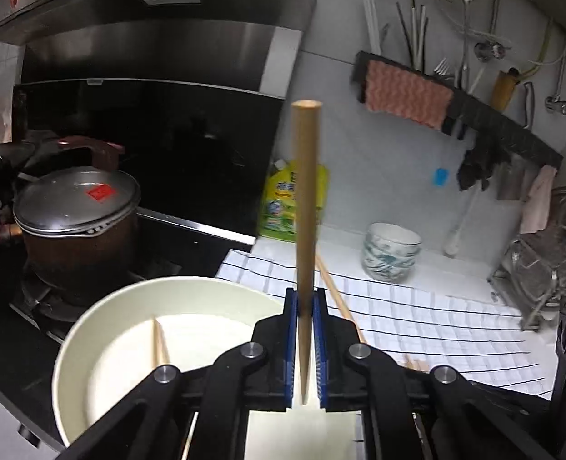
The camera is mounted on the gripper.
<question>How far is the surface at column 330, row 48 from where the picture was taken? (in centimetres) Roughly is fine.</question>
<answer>about 47 centimetres</answer>
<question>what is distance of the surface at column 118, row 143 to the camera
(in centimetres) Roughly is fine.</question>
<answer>about 52 centimetres</answer>
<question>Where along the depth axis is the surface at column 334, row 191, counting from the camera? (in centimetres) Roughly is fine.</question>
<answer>about 60 centimetres</answer>
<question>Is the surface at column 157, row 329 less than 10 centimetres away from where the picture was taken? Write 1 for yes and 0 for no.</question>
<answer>0</answer>
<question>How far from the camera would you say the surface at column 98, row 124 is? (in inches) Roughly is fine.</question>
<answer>about 20 inches</answer>
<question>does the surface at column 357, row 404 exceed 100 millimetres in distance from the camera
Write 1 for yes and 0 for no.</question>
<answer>0</answer>
